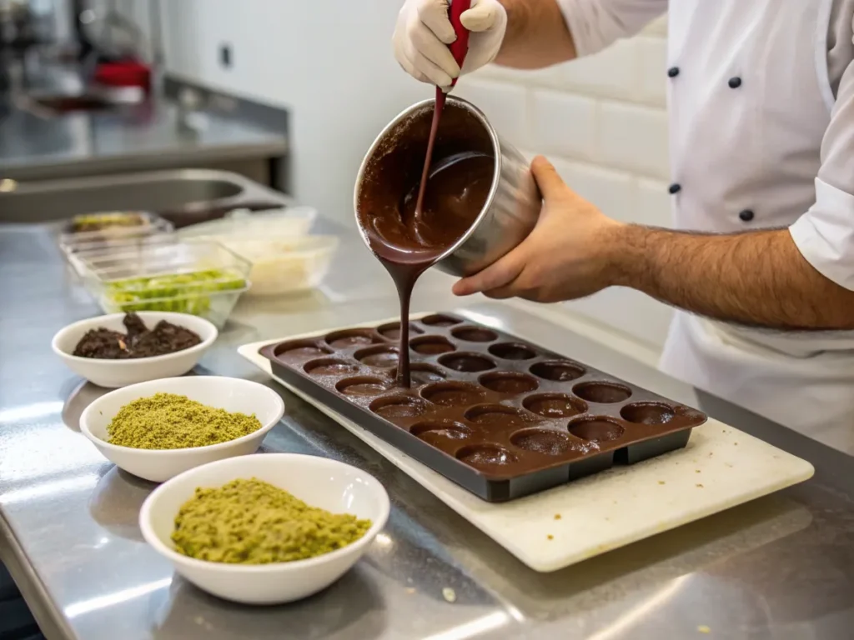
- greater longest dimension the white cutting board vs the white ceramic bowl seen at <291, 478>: the white cutting board
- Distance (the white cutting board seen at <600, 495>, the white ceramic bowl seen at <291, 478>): 22 centimeters
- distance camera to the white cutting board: 104 centimeters
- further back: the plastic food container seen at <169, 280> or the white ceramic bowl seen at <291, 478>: the plastic food container
